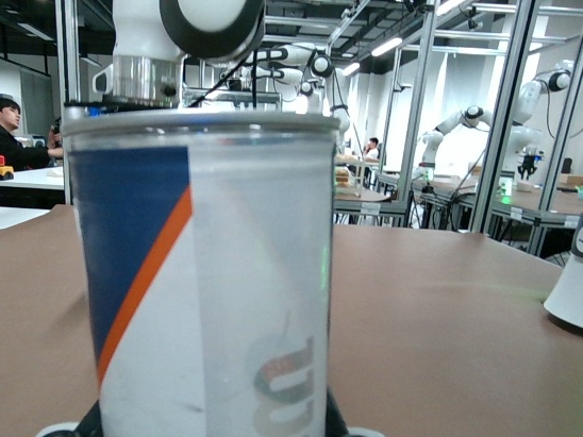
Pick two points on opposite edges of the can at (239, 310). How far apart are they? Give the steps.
Real size: about 5.8 cm
Endpoints: (90, 310), (328, 310)
Size in the image = 328 - 90 = 238 px
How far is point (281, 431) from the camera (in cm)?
10.0
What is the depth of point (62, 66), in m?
1.101
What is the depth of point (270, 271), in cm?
9.0
